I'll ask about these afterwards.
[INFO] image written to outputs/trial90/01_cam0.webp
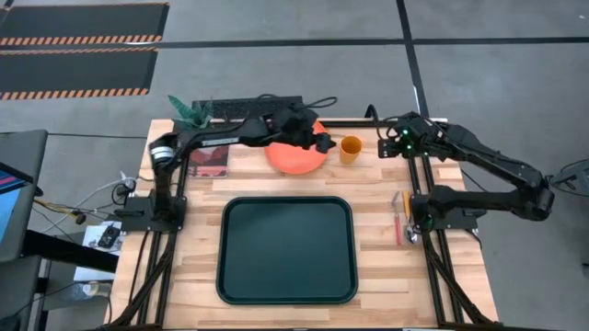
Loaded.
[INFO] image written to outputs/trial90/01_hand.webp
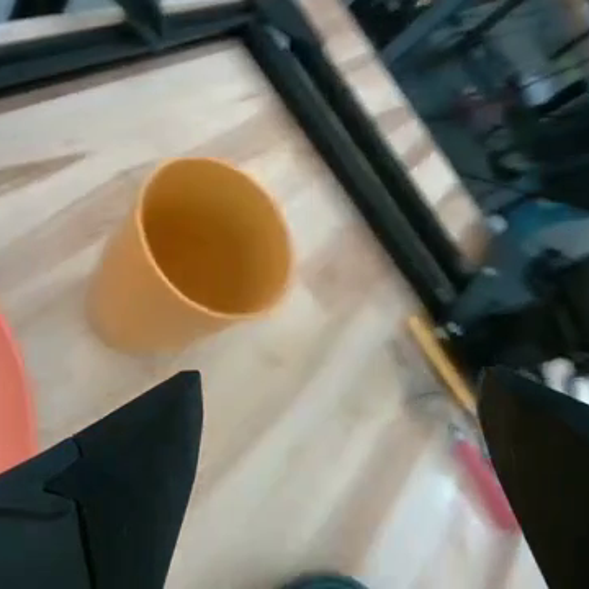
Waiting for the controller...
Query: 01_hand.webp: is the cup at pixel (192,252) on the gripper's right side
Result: No.
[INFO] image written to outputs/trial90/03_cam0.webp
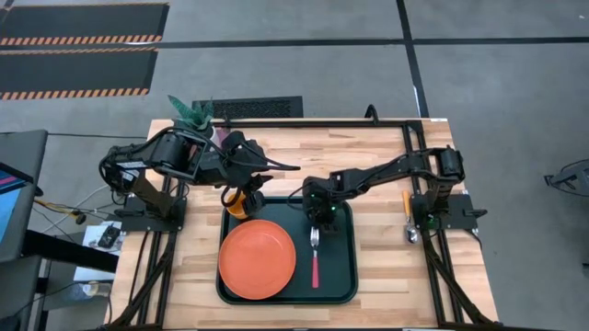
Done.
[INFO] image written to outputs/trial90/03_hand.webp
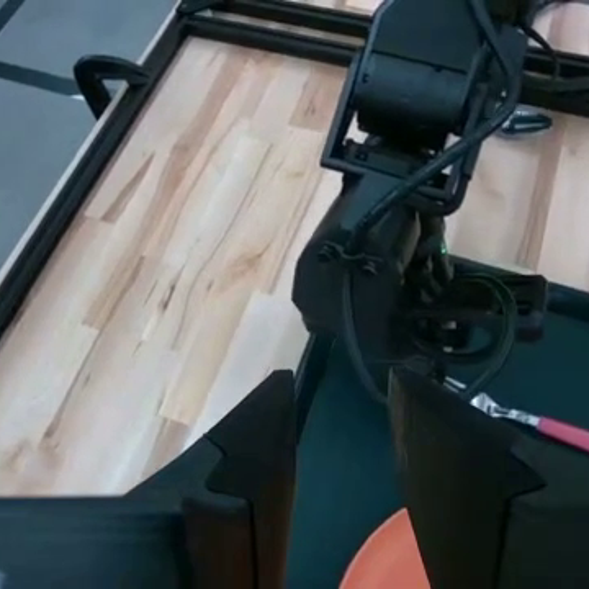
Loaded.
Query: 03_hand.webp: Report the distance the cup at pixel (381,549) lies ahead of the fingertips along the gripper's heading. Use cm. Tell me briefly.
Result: Approx. 22.1 cm.
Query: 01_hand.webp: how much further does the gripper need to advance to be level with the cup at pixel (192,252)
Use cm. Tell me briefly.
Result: Roughly 18.5 cm.
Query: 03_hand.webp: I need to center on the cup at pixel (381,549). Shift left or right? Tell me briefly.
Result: Right, that's it.
